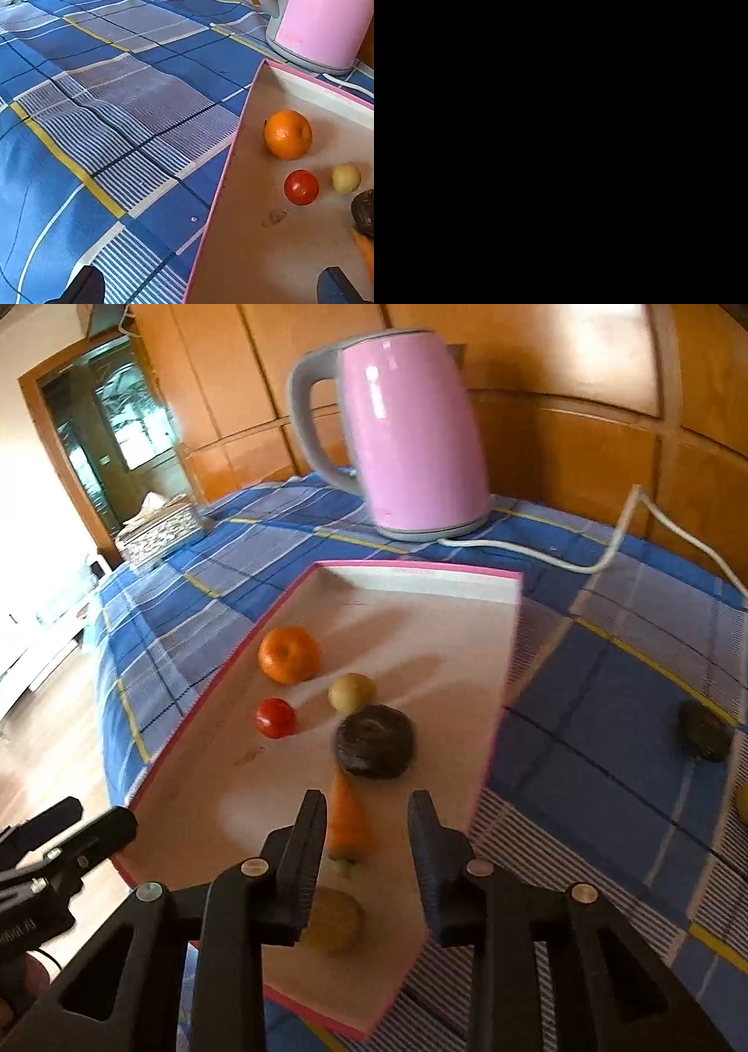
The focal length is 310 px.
- Checking: how far is the pale yellow fruit located at <346, 177> from pixel <38, 165>?
- 0.24 metres
- Roughly how far is the red tomato located at <301, 186> from pixel <215, 178> in the actual scene?
- 0.06 metres
- Order the red tomato located at <301, 186> and pixel <318, 38> by distance to the camera: which is closest?
- The red tomato located at <301, 186>
- Tell me the distance between the camera and the pale yellow fruit located at <346, 177>.
- 0.22 metres
- How far is pixel <318, 38> from pixel <251, 0>?
- 0.28 metres
